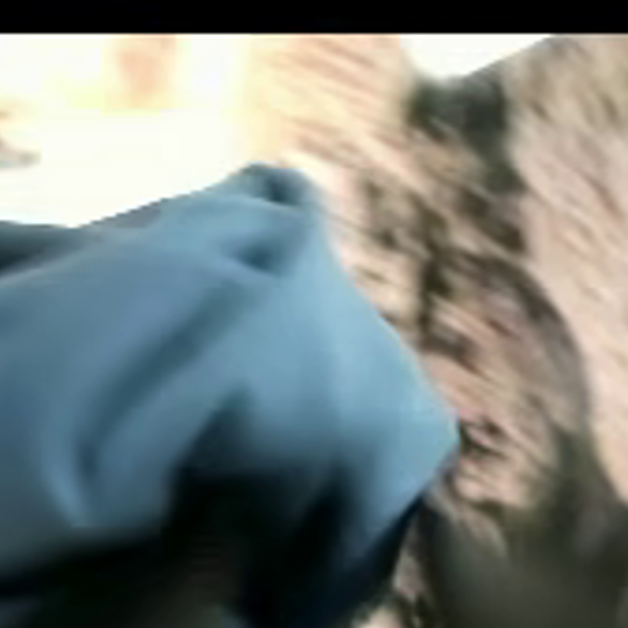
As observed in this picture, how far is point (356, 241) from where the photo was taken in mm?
512

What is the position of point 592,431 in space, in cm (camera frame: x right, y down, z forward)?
(18.6, 7.9, 59.6)

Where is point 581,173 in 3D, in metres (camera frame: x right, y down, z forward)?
(0.181, -0.095, 0.613)

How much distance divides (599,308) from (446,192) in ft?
0.488

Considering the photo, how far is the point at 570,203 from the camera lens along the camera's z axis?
1.980 ft

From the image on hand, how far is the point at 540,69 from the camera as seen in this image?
604 mm

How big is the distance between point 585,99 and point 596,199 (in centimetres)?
6.9

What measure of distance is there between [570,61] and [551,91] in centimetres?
3.3

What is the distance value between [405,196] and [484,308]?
87 mm

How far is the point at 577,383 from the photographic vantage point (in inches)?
23.31

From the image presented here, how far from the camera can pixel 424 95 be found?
0.551 metres

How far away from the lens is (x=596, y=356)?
605 millimetres

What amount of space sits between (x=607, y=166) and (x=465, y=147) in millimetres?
127

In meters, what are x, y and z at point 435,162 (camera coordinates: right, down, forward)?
(0.073, -0.091, 0.547)

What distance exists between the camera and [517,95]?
0.590 metres

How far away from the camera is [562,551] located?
0.573 m

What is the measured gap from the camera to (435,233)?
1.779ft

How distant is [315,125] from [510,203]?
0.475ft

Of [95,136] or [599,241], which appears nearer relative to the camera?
[95,136]
